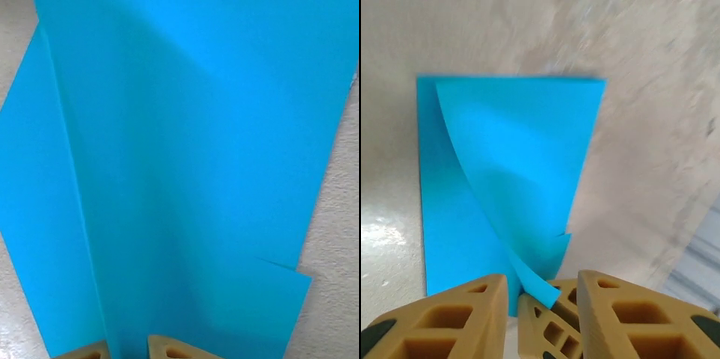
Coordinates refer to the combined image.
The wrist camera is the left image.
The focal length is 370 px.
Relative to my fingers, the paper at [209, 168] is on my right.
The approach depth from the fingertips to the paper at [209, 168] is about 2.7 centimetres.
